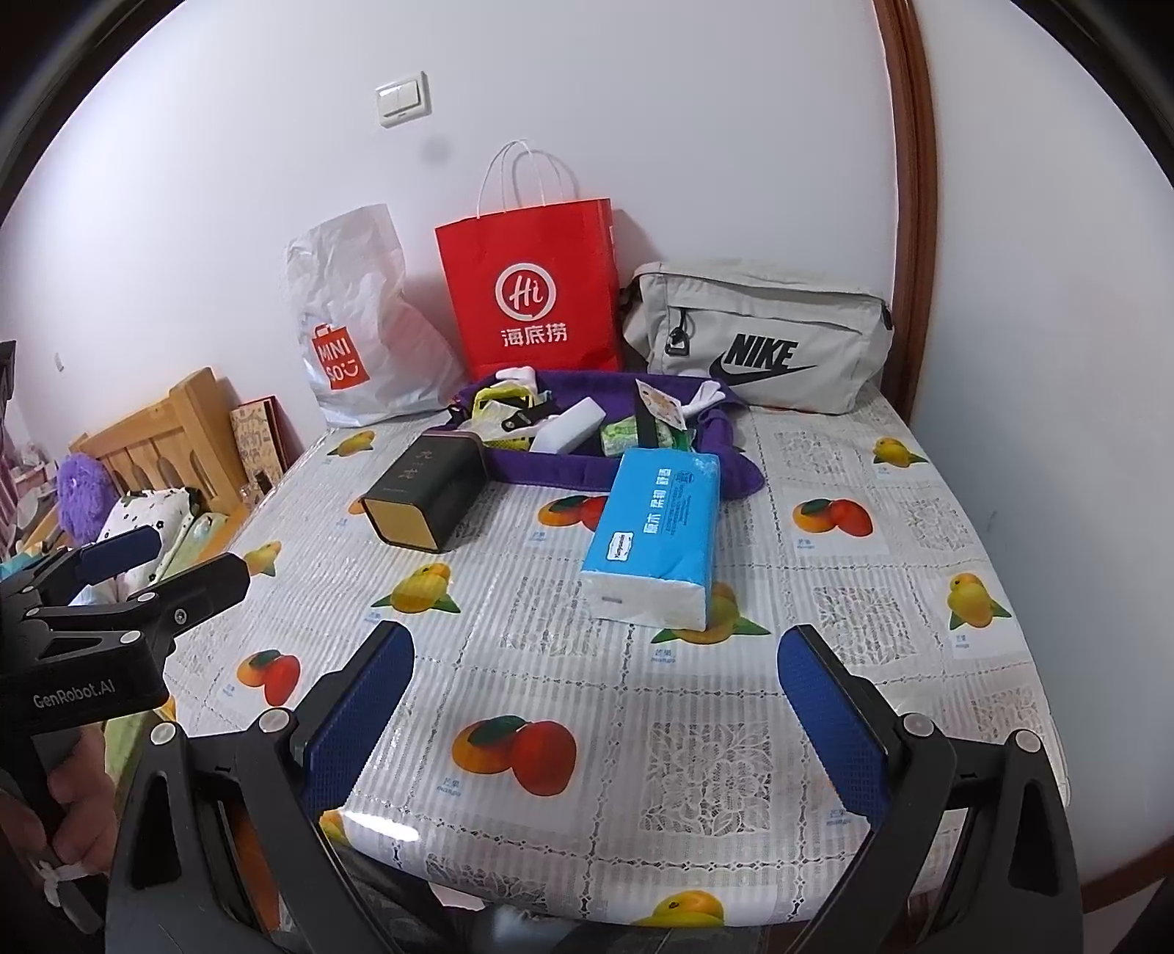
Input: Looking at the picture, what's the actual width of the blue tissue pack? Measure in millimetres.
Output: 87 millimeters
Input: Could you tell me how far apart the white Miniso plastic bag at 373,356 and the red paper bag at 532,276 really are? Measure in millimetres.
Output: 244 millimeters
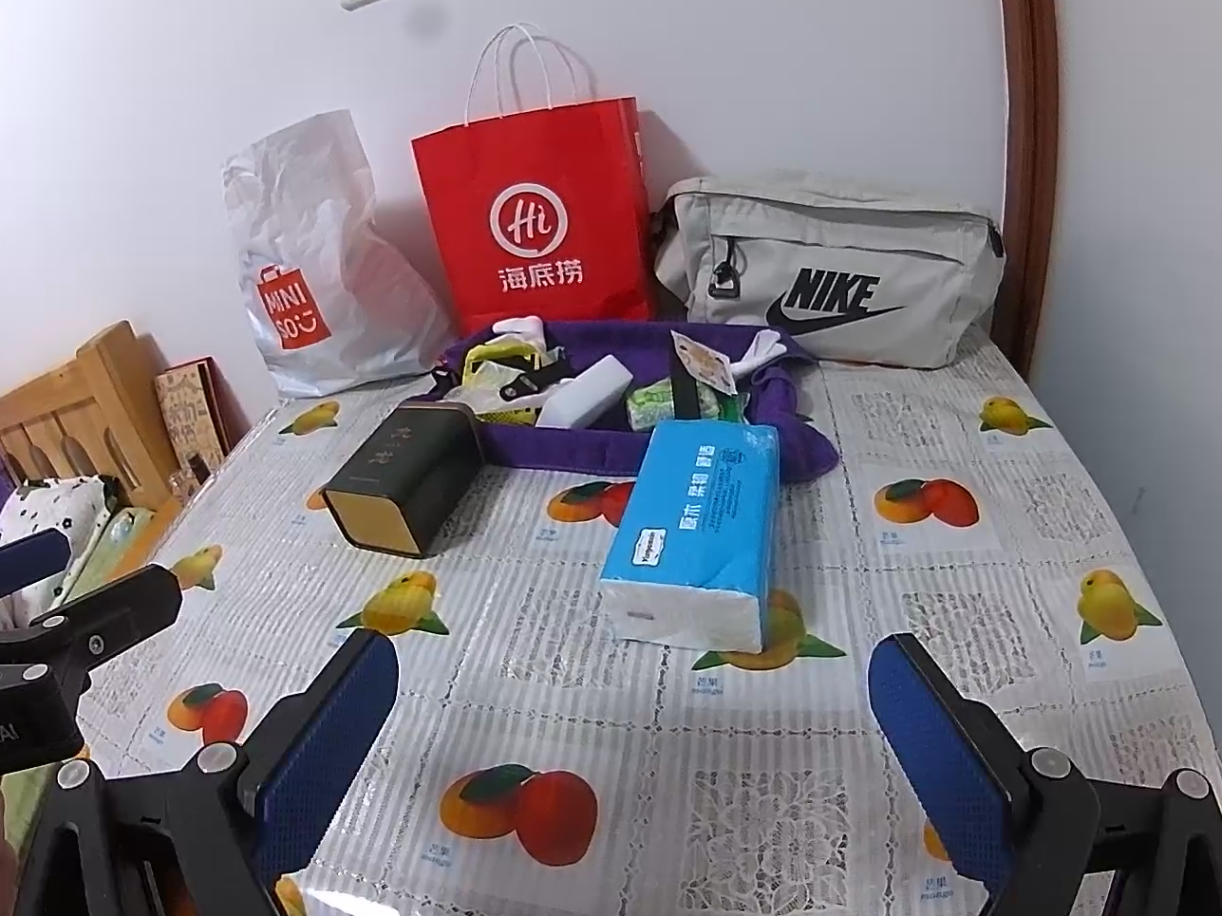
Input: Could you tell me how far apart the red paper bag at 535,199 and the white Miniso plastic bag at 339,311 really are? Measure in millimetres.
Output: 242 millimeters
